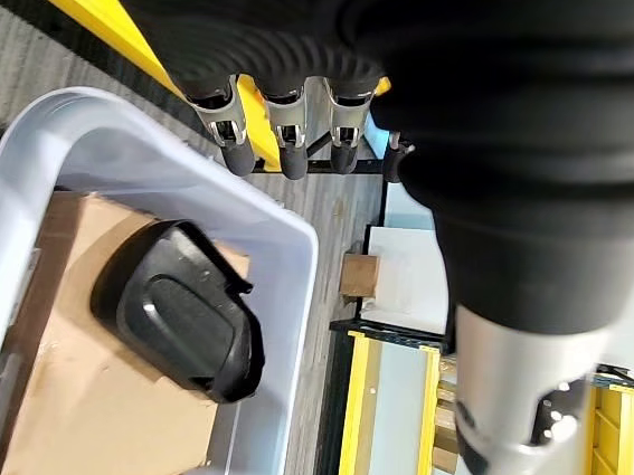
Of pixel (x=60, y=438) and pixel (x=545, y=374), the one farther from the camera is pixel (x=60, y=438).
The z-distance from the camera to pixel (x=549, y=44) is 1.7 inches.
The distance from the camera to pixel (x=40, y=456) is 10.4 inches.
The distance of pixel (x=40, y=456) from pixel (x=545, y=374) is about 14.0 inches.
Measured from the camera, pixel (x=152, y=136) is 10.1 inches away.
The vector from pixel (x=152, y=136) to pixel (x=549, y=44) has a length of 10.4 inches.
